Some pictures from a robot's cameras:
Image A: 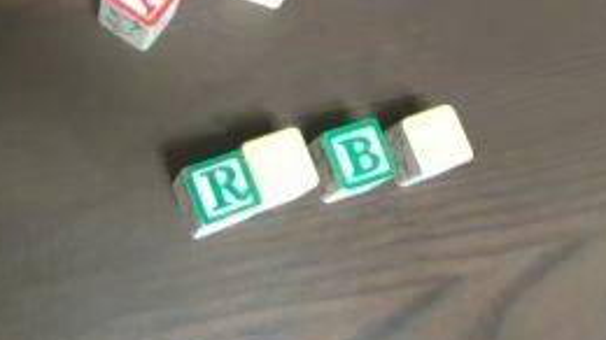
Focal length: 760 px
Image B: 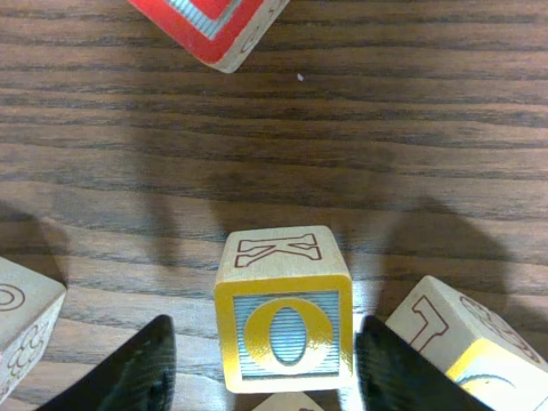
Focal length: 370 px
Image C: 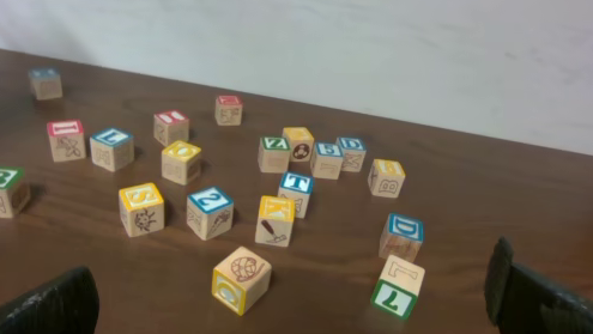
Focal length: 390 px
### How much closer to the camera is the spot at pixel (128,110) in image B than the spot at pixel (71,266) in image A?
0.242 m

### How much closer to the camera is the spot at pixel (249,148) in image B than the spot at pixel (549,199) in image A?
0.330 m

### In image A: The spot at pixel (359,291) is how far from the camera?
0.381 m

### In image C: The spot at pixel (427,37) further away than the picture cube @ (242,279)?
yes

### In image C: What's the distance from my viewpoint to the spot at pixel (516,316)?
0.087 m

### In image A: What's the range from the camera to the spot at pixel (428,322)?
0.389 m

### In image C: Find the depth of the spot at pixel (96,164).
0.393 m

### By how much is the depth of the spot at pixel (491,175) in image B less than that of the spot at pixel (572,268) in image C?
0.291 m

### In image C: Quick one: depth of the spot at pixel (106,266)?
0.294 m

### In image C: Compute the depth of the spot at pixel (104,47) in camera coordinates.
0.587 m

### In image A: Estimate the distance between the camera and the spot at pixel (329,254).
0.380 m

